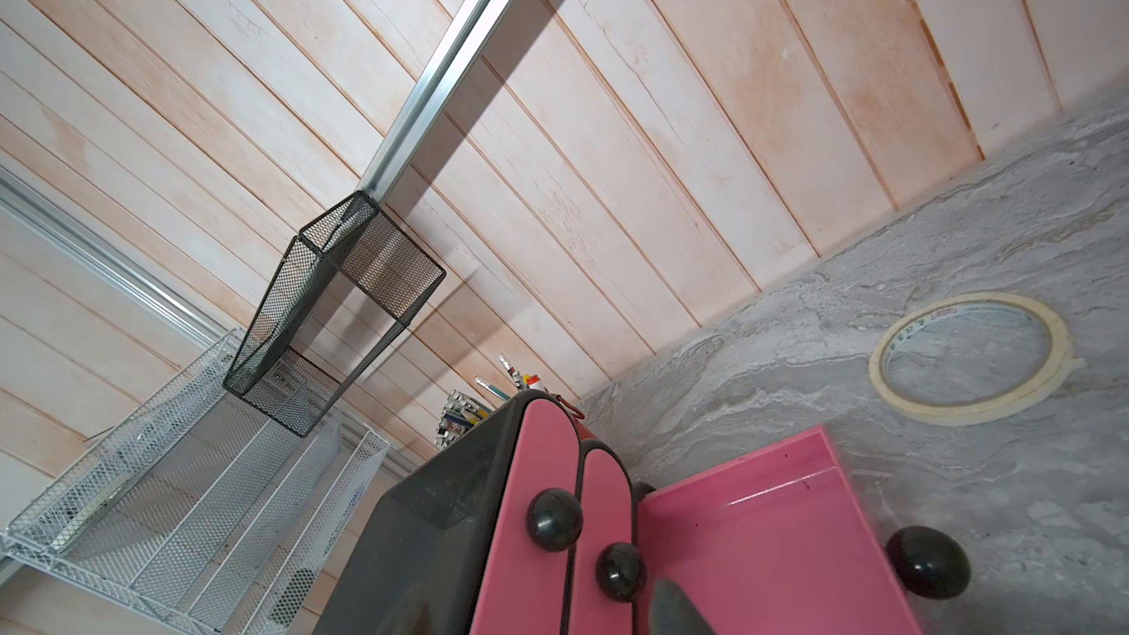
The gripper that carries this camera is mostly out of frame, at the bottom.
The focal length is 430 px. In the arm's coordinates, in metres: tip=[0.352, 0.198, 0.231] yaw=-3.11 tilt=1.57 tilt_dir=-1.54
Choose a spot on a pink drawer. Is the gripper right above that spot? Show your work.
Pink drawer: pixel (787, 583)
Spot straight below the gripper: below the picture
Offset right in the picture ≈ -0.002 m
Offset up in the picture ≈ 0.119 m
Picture right, in the arm's axes = (cos(yaw), sin(yaw)) = (cos(-3.11), sin(-3.11)) = (-1.000, -0.032)
Picture up, in the arm's axes = (-sin(yaw), cos(yaw)) = (0.032, -1.000)
Move = offset right × picture right + offset up × picture up = -0.002 × (-1.000, -0.032) + 0.119 × (0.032, -1.000) = (0.006, -0.119) m
Target = tip + move = (0.352, 0.198) + (0.006, -0.119) = (0.358, 0.079) m
Distance to move = √(0.006² + (-0.119)²) = 0.119 m
Lined up (within 0.02 m)? 0.119 ≥ 0.02, so no
